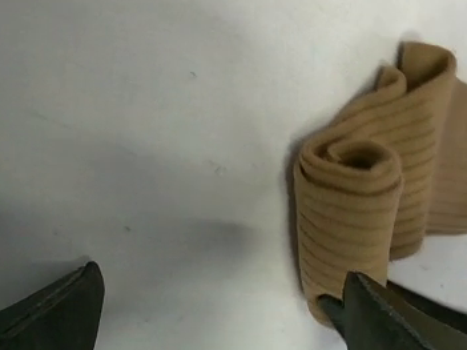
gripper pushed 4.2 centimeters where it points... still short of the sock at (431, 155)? yep
